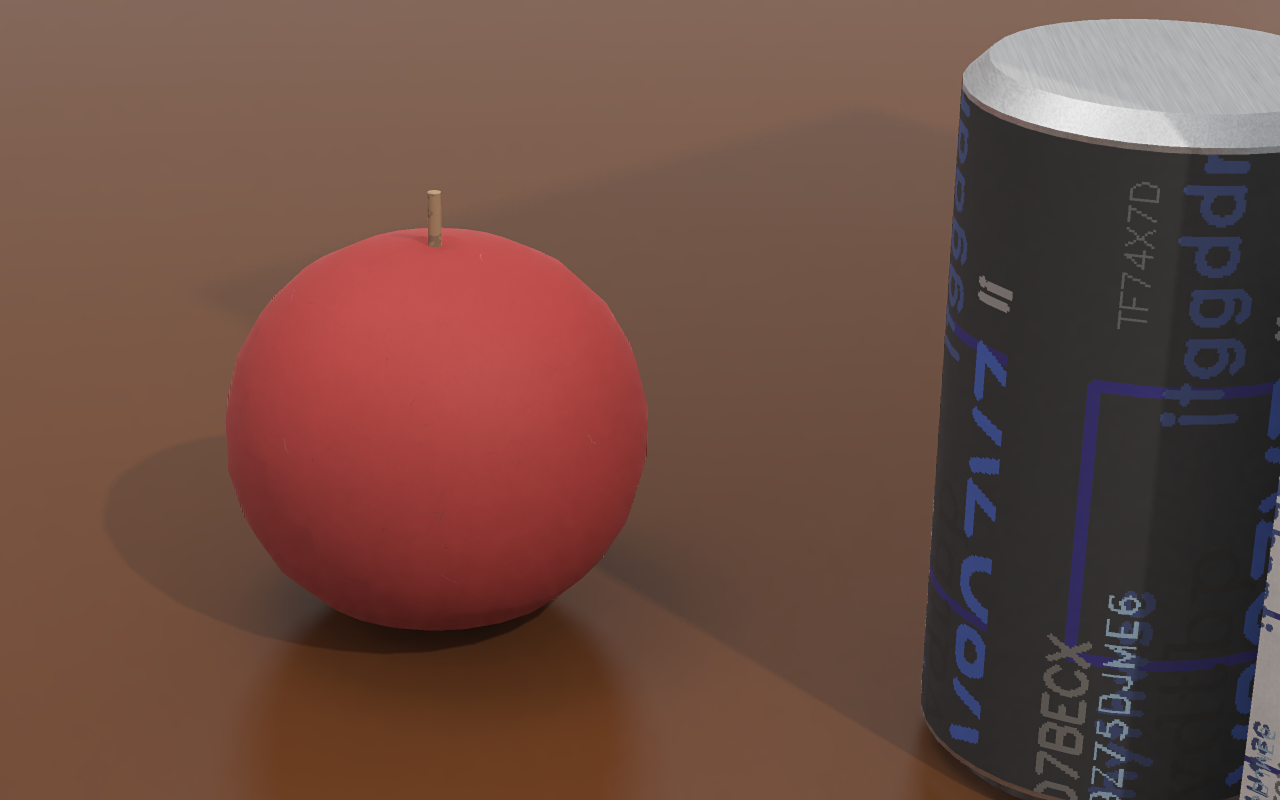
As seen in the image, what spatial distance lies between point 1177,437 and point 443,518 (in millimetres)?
129

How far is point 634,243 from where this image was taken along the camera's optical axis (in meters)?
0.69

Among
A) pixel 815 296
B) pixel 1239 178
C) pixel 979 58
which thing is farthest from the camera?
pixel 815 296

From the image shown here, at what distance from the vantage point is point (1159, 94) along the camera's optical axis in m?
0.39

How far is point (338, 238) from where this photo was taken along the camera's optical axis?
0.69 meters

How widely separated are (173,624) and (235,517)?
4.8 cm

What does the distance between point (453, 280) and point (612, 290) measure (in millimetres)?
206

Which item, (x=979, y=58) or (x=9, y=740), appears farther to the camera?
(x=9, y=740)

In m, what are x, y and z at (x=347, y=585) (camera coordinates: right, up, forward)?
(-0.053, -0.033, 0.454)

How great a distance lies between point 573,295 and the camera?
0.46 meters

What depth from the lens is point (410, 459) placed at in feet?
1.44

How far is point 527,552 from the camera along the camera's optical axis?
1.477ft

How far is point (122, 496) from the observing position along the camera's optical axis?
534mm

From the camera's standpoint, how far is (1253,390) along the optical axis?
389mm

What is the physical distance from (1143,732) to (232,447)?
0.562ft

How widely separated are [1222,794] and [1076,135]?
11.7cm

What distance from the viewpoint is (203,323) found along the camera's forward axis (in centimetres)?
62.9

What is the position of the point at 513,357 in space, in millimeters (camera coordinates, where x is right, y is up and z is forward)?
(-22, 7, 444)

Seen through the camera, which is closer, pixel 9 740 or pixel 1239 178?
pixel 1239 178

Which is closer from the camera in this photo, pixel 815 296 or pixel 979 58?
pixel 979 58

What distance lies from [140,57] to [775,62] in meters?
0.22

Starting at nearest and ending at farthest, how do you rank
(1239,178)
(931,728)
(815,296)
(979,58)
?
(1239,178) → (979,58) → (931,728) → (815,296)

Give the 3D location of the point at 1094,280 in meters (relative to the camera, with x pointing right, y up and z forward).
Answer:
(0.069, 0.018, 0.385)
